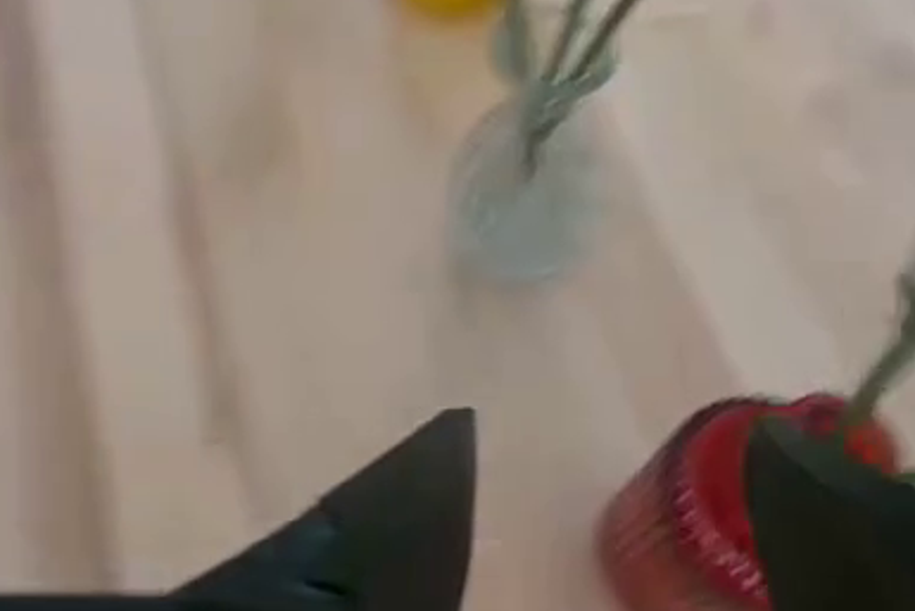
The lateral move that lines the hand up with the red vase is 2 cm to the right.
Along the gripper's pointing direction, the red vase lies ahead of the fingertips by 7 cm.
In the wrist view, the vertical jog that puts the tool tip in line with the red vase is 7 cm down.
